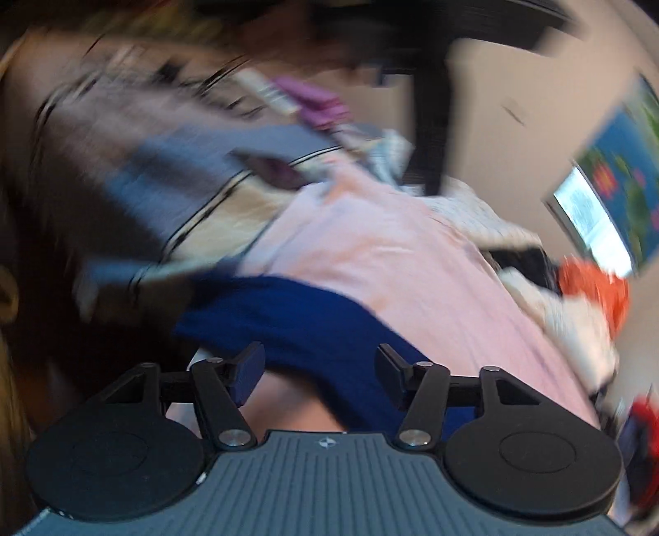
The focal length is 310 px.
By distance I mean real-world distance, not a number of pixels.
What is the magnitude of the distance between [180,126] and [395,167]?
538 millimetres

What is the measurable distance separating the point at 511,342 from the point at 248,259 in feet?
1.450

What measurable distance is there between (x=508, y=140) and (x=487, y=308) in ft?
5.681

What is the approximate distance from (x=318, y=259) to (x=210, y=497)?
10.05 inches

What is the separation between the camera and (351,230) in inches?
13.60

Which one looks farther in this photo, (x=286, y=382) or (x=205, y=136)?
(x=205, y=136)

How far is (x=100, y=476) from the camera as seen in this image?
0.117 feet

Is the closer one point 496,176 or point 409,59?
point 409,59

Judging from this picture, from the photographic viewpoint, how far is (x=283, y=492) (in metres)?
0.042

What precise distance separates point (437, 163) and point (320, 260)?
16.4cm

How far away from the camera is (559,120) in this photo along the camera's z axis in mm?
1377

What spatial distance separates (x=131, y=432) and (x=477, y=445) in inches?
2.88

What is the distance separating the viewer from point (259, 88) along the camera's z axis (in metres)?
0.534

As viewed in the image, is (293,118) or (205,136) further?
(293,118)

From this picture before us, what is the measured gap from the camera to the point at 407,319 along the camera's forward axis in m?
0.299

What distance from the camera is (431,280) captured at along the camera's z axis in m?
0.387

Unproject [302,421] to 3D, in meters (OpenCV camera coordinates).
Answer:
(-0.014, 0.083, 0.160)

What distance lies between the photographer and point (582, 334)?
0.609 meters

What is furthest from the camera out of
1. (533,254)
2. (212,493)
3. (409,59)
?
(533,254)

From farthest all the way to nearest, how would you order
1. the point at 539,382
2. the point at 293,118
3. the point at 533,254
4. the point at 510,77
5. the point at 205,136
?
the point at 510,77 → the point at 533,254 → the point at 293,118 → the point at 539,382 → the point at 205,136

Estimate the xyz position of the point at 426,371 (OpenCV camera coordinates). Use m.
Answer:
(0.032, 0.030, 0.091)

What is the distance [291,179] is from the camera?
1.342 feet

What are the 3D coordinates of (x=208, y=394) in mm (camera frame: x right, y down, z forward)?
(-30, 31, 71)
